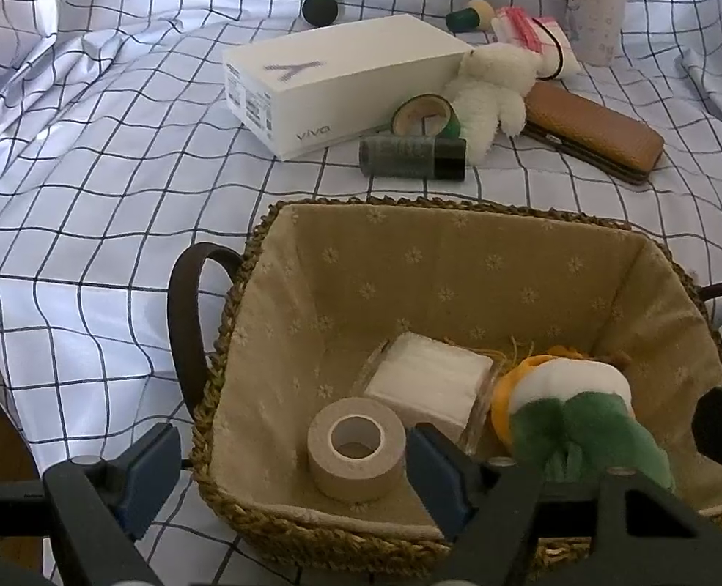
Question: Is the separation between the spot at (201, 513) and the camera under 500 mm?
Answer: Yes.

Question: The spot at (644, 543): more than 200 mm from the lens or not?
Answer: No.

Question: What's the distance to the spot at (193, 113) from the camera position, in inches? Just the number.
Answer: 15.9

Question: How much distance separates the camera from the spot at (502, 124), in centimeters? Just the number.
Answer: 36.7

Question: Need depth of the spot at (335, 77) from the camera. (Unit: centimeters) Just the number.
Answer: 34.1

